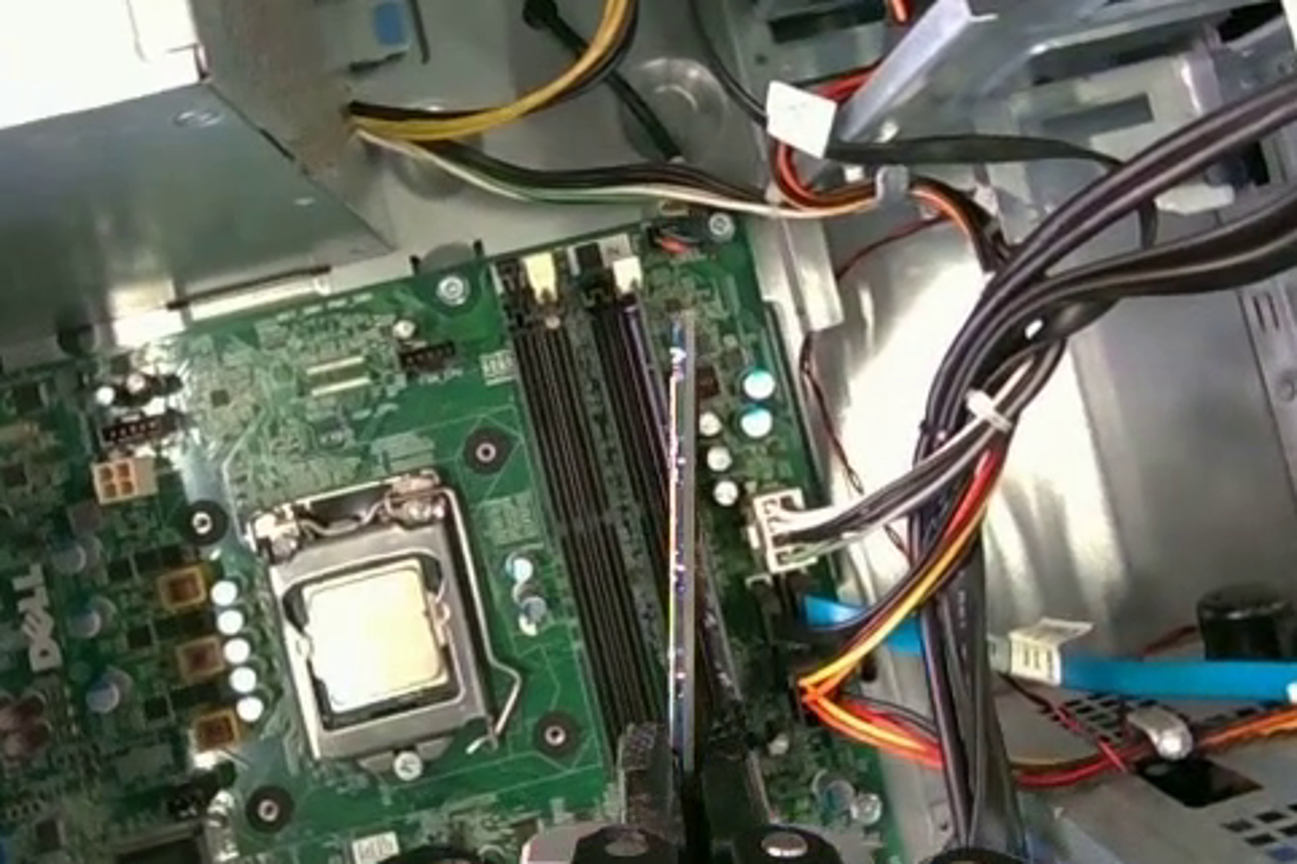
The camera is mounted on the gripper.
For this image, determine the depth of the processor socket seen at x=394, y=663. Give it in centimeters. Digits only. 26.8
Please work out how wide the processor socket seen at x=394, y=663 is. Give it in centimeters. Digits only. 4.8
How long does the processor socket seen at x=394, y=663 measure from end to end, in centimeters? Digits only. 7.0
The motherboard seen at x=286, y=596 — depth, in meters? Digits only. 0.269
